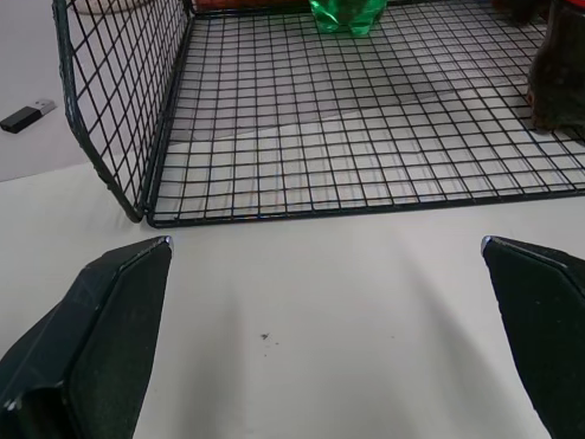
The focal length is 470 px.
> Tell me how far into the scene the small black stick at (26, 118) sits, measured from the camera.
Somewhere near 30.5 cm.
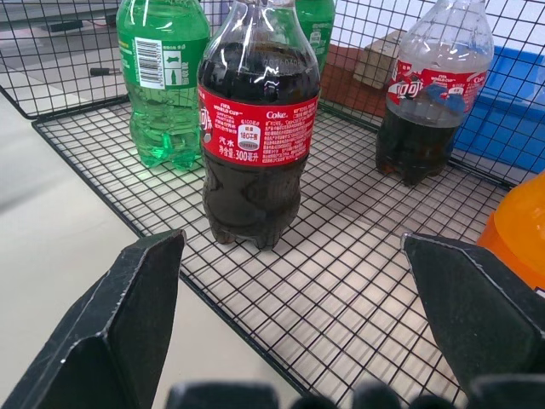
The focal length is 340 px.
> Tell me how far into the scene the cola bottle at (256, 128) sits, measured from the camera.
Somewhere near 16.9 cm.
